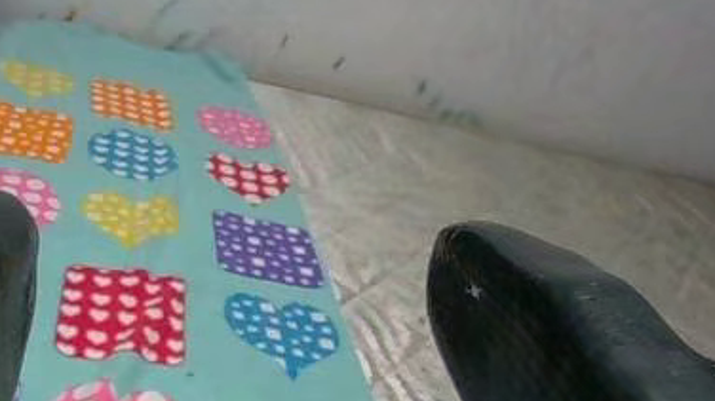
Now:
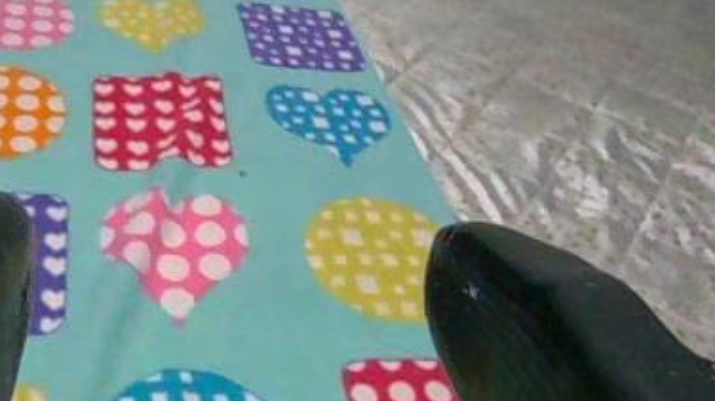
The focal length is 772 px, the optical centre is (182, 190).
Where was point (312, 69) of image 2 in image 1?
[273, 281]
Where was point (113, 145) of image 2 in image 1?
[73, 332]
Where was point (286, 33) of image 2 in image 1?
[253, 244]
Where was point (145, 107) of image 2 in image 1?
[110, 299]
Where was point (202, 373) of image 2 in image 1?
out of view
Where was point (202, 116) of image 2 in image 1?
[162, 315]
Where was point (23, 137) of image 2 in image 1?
out of view
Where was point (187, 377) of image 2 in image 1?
out of view
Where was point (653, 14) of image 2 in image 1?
[600, 265]
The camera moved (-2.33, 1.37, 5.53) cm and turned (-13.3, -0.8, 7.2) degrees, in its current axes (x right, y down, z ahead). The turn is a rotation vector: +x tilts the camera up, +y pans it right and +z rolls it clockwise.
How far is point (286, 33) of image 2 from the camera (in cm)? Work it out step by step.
In image 1: (253, 244)
Lens distortion: small
Without the rotation = (253, 244) rotated by (13.3, 0.8, -7.2) degrees = (260, 54)
Shift in x = 260 − 286 = -26 px
Pixels from centre = 260 − 182 = 78 px
Depth = (focal length × move right − pixels from centre × move ahead) / shift = (772 × (-2.33) − 78 × 5.53) / (-26) = (-1798.76 − 431.34) / (-26) = -2230.1 / (-26) = 85.8 cm
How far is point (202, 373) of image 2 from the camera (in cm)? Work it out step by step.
In image 1: out of view, so can't triangulate
Estimated depth ≈ 51.0 cm
